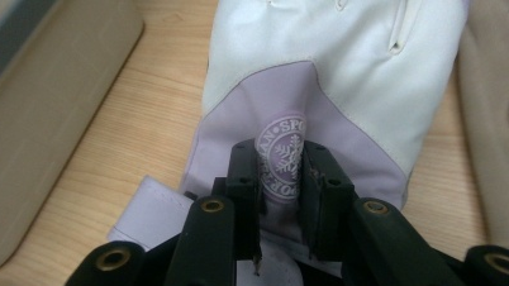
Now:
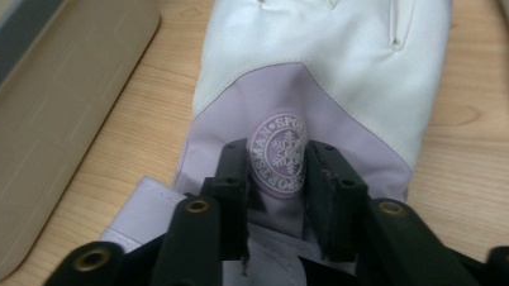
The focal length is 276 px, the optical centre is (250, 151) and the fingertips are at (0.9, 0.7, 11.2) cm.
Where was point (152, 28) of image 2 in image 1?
[136, 33]
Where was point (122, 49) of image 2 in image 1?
[107, 54]
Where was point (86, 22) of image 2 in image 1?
[73, 29]
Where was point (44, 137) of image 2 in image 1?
[34, 136]
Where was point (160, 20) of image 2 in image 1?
[143, 26]
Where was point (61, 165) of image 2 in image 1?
[50, 163]
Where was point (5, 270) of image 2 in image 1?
out of view
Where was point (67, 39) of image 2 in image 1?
[55, 46]
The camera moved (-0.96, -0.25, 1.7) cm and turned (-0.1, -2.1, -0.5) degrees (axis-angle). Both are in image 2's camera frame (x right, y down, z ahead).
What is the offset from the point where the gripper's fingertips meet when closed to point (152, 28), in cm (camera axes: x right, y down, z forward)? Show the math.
Same point in image 1: (136, 33)
Lens distortion: small
Without the rotation = (136, 33) rotated by (0.1, 2.1, 0.5) degrees = (149, 33)
Parallax in y = 33 − 28 = 5 px, too small to triangulate
Estimated depth ≈ 23.3 cm
Right of the camera = (x − centre x) × depth ÷ focal length = (152 − 250) × 23.3 ÷ 276 = -8.3 cm
Down from the camera = (y − centre y) × depth ÷ focal length = (28 − 151) × 23.3 ÷ 276 = -10.4 cm
Offset = (right, down, depth) − fingertips = (-8.3, -10.4, 23.3) − (0.9, 0.7, 11.2) = (-9.2, -11.1, 12.1) cm
Would closing now pinch that exact spot? no
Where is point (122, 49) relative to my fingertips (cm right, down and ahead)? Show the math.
Same point in image 1: (107, 54)
Lens distortion: small
Without the rotation = (107, 54) rotated by (0.1, 2.1, 0.5) degrees = (120, 54)
Parallax in y = 54 − 49 = 5 px, too small to triangulate
Estimated depth ≈ 20.9 cm
Right of the camera = (x − centre x) × depth ÷ focal length = (122 − 250) × 20.9 ÷ 276 = -9.7 cm
Down from the camera = (y − centre y) × depth ÷ focal length = (49 − 151) × 20.9 ÷ 276 = -7.7 cm
Offset = (right, down, depth) − fingertips = (-9.7, -7.7, 20.9) − (0.9, 0.7, 11.2) = (-10.6, -8.4, 9.7) cm
Would closing now pinch that exact spot? no
